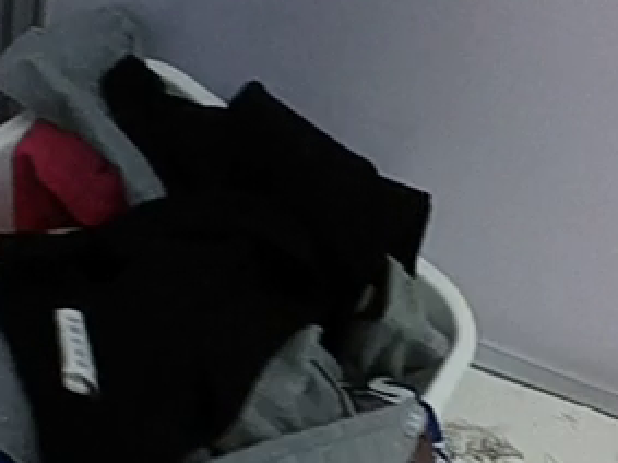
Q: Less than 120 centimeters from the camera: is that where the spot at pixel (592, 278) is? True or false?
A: true
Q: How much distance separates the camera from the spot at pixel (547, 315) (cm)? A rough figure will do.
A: It's roughly 59 centimeters from the lens.
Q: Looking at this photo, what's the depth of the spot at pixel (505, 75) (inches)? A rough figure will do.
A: Around 17 inches.
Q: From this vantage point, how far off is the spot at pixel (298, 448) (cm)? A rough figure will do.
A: Maybe 24 centimeters.
